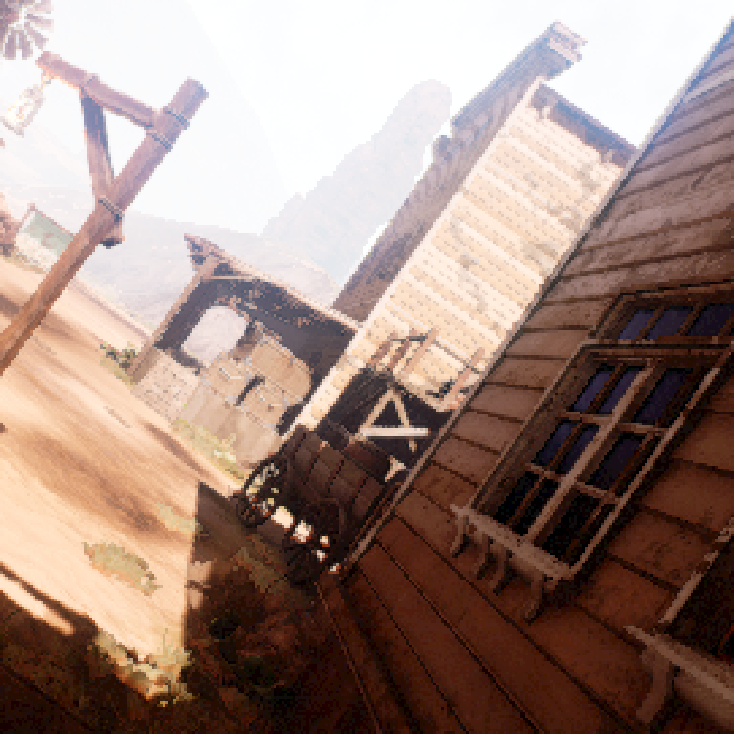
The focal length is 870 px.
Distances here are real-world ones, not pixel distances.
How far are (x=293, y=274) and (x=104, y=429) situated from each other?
2615 inches

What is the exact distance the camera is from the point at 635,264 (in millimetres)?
5135

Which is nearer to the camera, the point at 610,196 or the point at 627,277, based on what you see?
the point at 627,277

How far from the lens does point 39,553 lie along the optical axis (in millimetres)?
5614

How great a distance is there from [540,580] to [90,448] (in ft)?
24.6

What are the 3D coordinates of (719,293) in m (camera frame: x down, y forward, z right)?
(-0.33, 4.13, 1.48)

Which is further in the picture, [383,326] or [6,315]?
[383,326]

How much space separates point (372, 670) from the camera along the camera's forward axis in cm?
435

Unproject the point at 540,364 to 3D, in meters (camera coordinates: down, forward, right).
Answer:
(-0.03, 5.43, 0.97)

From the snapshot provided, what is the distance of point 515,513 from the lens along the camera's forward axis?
4.52 meters

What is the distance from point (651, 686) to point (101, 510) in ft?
19.8

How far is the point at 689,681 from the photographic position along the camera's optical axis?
8.56ft

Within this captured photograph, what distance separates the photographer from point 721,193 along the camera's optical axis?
4.70 metres

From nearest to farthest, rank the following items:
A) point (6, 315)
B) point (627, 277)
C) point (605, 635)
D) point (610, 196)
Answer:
point (605, 635) < point (627, 277) < point (610, 196) < point (6, 315)

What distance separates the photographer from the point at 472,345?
20933 mm

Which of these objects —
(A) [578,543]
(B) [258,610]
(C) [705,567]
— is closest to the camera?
(C) [705,567]

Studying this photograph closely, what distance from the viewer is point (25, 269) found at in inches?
1244

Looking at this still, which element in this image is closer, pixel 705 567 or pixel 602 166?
pixel 705 567

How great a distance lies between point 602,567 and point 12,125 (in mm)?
5669

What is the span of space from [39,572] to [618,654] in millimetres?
3678

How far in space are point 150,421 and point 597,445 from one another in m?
12.6

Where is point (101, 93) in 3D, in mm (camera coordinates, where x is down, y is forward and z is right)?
(-2183, 6553, -2123)

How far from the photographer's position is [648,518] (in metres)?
3.42
